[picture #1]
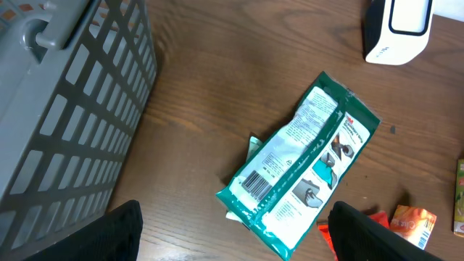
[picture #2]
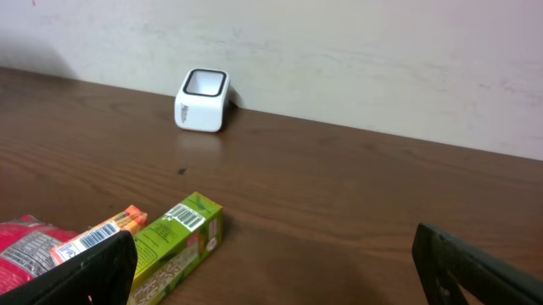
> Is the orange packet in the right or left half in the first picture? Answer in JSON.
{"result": "right"}
